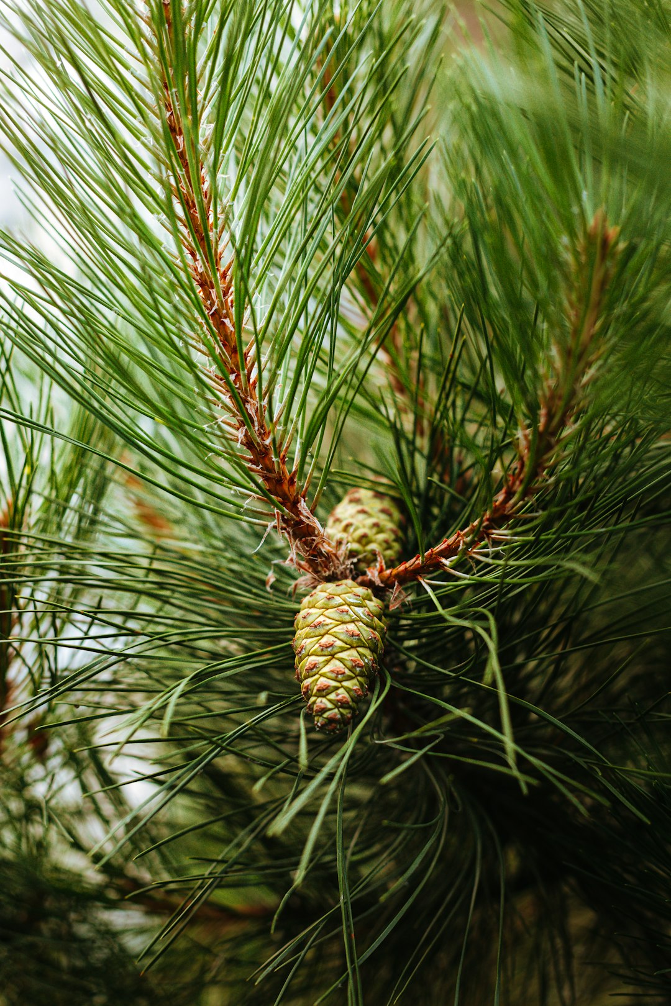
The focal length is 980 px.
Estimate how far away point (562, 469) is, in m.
0.333
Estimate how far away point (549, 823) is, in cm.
44.4
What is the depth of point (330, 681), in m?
0.329
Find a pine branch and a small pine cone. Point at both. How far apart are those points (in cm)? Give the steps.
Pine branch: at (549, 413), depth ≈ 31.2 cm
Small pine cone: at (338, 650), depth ≈ 33.4 cm
Offset across the image ≈ 10.3 cm
Depth offset = 33.4 - 31.2 = 2.2 cm
Total distance = √(offset across the image² + depth offset²) = √(10.3² + 2.2²) = 10.5 cm
